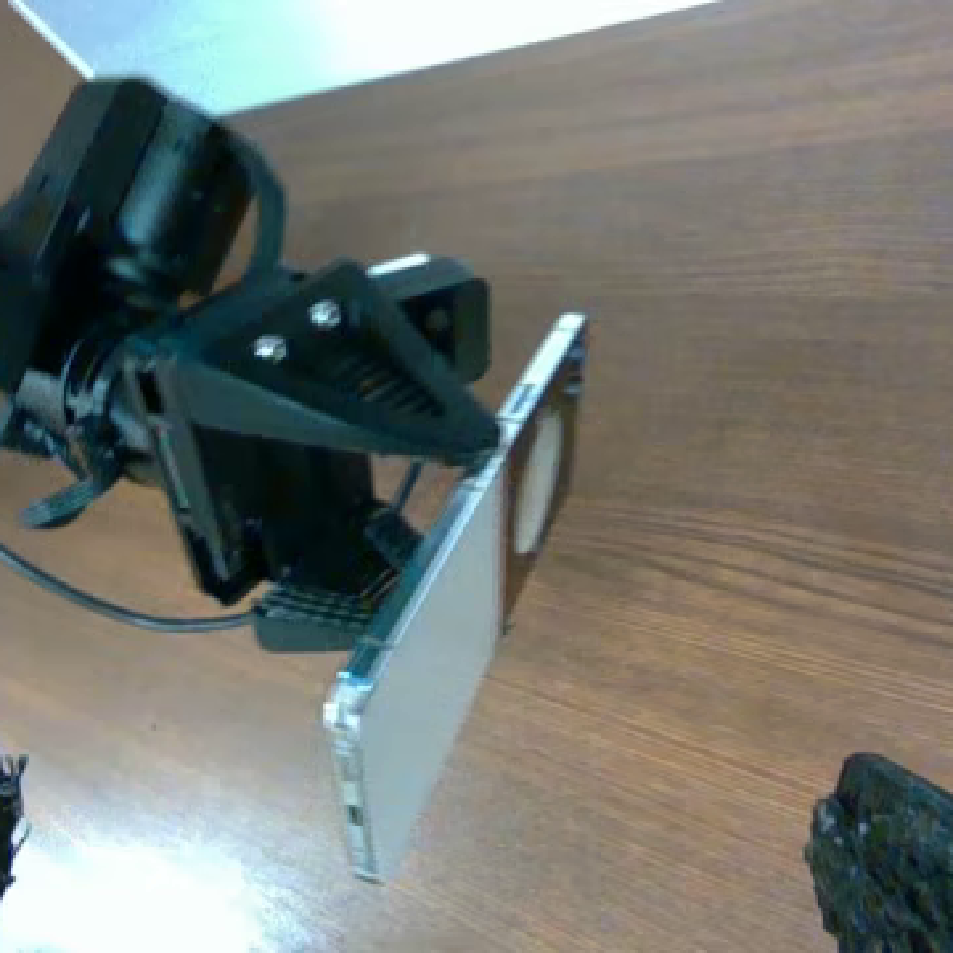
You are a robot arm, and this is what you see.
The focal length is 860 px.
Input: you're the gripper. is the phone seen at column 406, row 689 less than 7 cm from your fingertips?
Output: Nope.
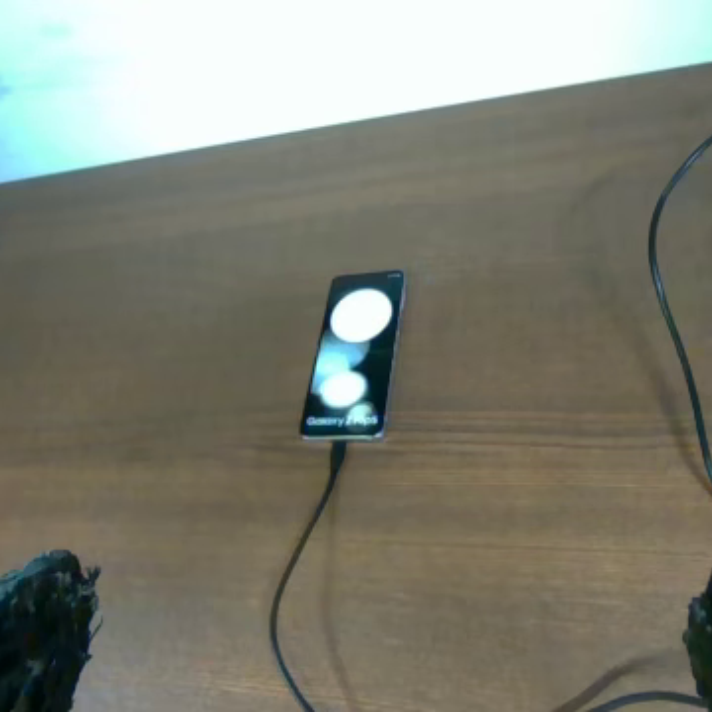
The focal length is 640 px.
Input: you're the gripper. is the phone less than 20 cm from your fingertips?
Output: Nope.
